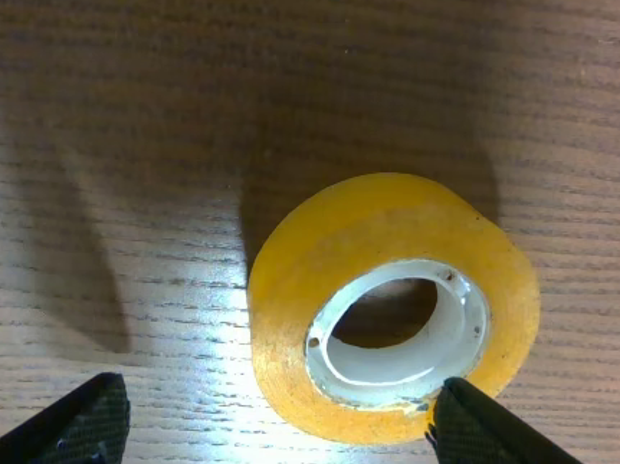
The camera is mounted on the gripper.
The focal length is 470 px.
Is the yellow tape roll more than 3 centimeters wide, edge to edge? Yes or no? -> yes
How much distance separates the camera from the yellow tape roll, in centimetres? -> Roughly 8.3 centimeters.
